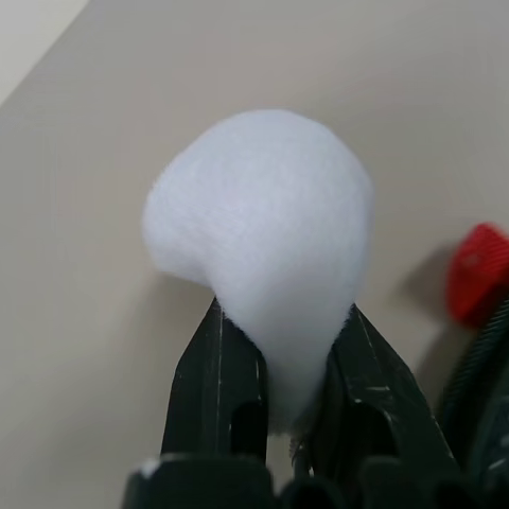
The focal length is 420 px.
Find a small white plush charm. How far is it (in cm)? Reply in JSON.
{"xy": [257, 214], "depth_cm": 6.5}
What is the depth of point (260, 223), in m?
0.065
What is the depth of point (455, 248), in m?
0.114
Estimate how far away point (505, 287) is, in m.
0.102
